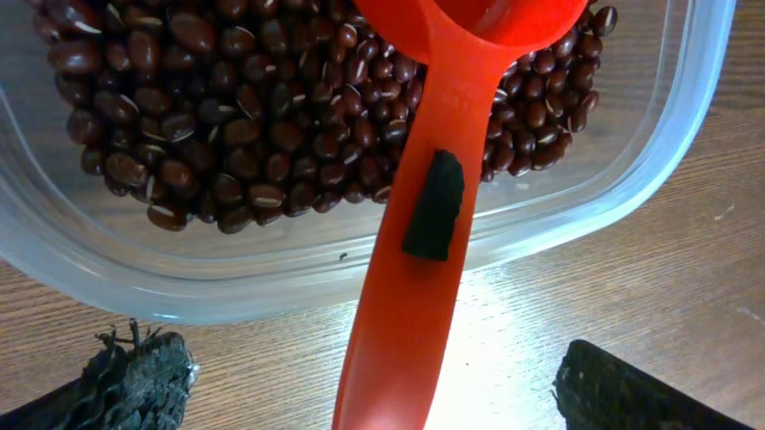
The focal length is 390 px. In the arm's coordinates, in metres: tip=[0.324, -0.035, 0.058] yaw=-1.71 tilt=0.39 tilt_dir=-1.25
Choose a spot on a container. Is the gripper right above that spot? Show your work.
Container: pixel (293, 256)
Where the gripper would land: (321, 261)
Offset right in the image ≈ -0.012 m
Offset up in the image ≈ 0.003 m
Image right, in the arm's axes = (cos(yaw), sin(yaw)) = (cos(-1.71), sin(-1.71)) = (-0.139, -0.990)
Image up, in the arm's axes = (-sin(yaw), cos(yaw)) = (0.990, -0.139)
Move = offset right × image right + offset up × image up = -0.012 × (-0.139, -0.990) + 0.003 × (0.990, -0.139) = (0.005, 0.011) m
Target = tip + move = (0.324, -0.035) + (0.005, 0.011) = (0.329, -0.024) m
Distance to move = √(0.005² + 0.011²) = 0.012 m
Lined up (within 0.02 m)? 0.012 < 0.02, so yes
